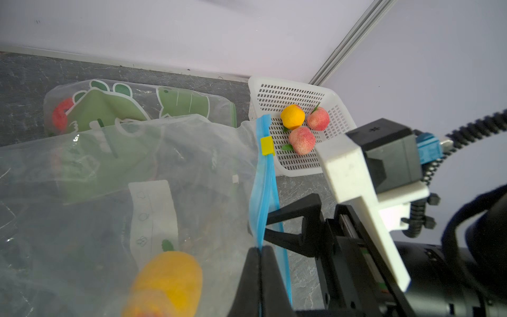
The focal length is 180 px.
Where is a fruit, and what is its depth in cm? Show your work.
Position in the image: (301, 138)
Edges: (296, 128), (309, 152)
Span in pixels = √((309 - 296)² + (152 - 128)²) = 27 px
Real span ≈ 7.2 cm
Distance = focal length · real span / span in pixels = 180 · 7.2 / 27 = 48.0 cm
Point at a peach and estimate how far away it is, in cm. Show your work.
Position in the image: (317, 121)
Edges: (311, 113), (326, 127)
Span in pixels = √((326 - 311)² + (127 - 113)²) = 21 px
Real span ≈ 6.7 cm
Distance = focal length · real span / span in pixels = 180 · 6.7 / 21 = 57.4 cm
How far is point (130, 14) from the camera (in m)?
0.39
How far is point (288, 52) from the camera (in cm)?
59.5
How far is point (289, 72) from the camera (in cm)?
67.3
